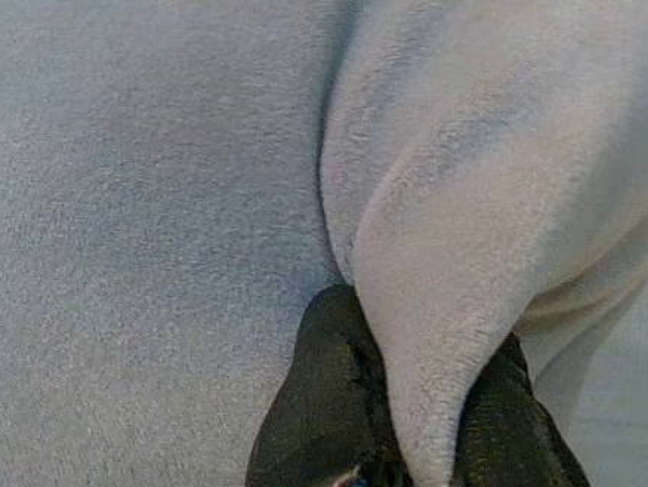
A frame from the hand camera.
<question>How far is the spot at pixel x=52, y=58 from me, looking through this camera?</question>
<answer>Maybe 0.104 m.</answer>
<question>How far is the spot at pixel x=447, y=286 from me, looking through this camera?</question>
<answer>Maybe 0.067 m.</answer>
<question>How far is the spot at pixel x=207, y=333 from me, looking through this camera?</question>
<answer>Maybe 0.092 m.</answer>
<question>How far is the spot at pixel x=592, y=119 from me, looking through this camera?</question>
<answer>Maybe 0.072 m.</answer>
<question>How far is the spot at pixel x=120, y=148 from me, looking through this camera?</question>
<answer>Maybe 0.098 m.</answer>
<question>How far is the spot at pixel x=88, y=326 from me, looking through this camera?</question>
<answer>Maybe 0.093 m.</answer>
